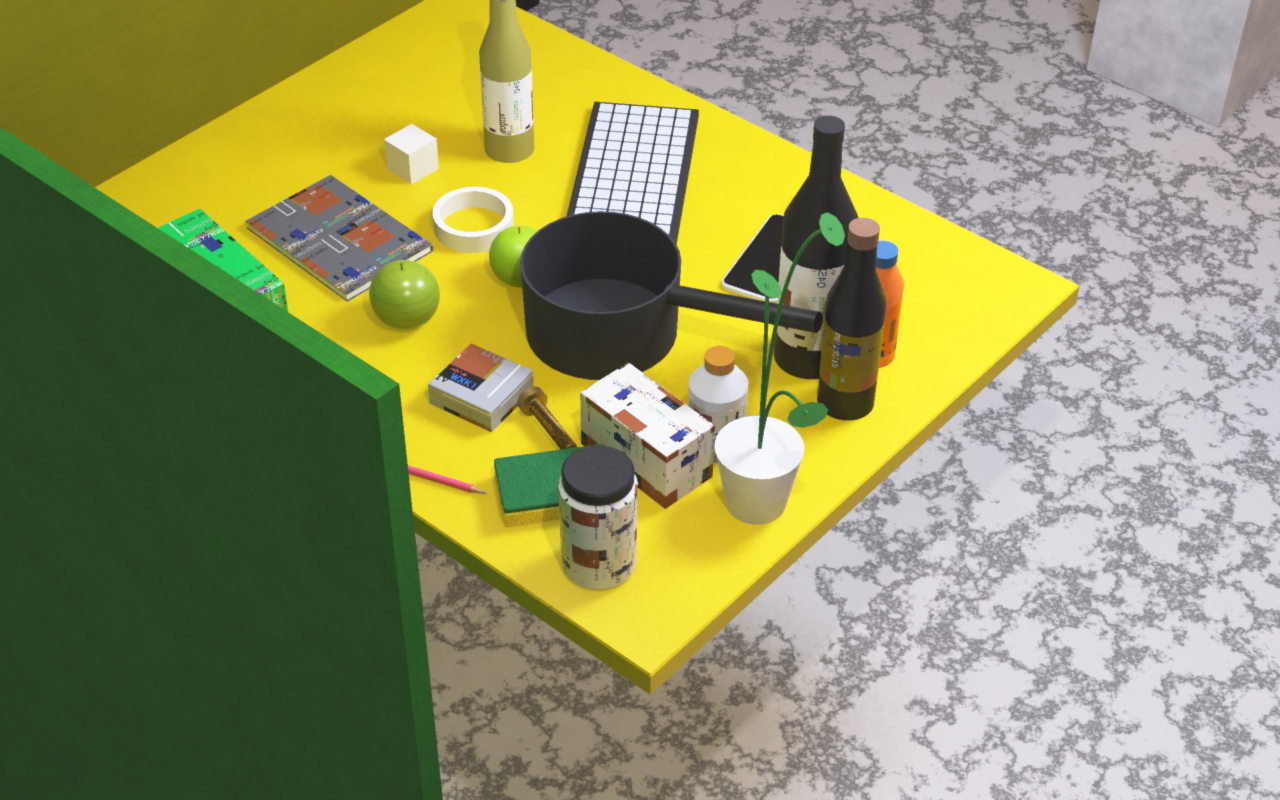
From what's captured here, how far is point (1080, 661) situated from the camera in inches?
106.50

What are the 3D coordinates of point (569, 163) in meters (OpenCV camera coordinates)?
(-0.084, -0.283, 2.369)

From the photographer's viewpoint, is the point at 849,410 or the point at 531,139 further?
the point at 531,139

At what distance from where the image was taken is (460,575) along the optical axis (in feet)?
9.22

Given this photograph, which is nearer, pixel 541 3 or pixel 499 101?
pixel 499 101

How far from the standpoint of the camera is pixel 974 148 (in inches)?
140.11

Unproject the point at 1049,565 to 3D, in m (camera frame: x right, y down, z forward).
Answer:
(0.585, 0.236, 2.832)

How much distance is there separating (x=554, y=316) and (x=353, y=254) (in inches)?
11.92

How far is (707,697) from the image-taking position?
2656 millimetres

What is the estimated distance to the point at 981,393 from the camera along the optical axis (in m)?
3.09

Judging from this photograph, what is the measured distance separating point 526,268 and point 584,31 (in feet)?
5.92

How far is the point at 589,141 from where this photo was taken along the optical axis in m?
2.38

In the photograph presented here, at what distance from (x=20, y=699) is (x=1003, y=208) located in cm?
193.2

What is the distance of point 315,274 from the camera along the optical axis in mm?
2209

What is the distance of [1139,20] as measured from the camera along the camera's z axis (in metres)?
3.60

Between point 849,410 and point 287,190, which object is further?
point 287,190

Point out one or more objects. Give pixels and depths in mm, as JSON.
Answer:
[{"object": "bolt", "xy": [538, 408], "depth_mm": 2031}, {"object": "block", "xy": [411, 154], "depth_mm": 2311}]

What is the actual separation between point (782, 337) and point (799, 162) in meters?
0.37
